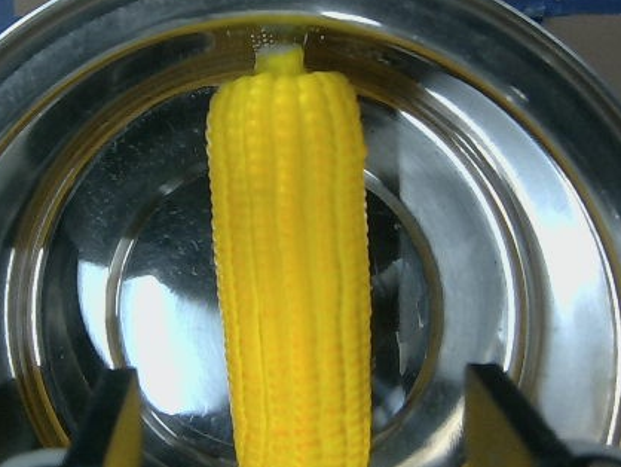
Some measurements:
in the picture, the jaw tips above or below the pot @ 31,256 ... below
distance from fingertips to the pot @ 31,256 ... 140 mm
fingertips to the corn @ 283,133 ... 84 mm
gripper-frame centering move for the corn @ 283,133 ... left: 2 mm; up: 56 mm
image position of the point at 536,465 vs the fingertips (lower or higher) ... lower
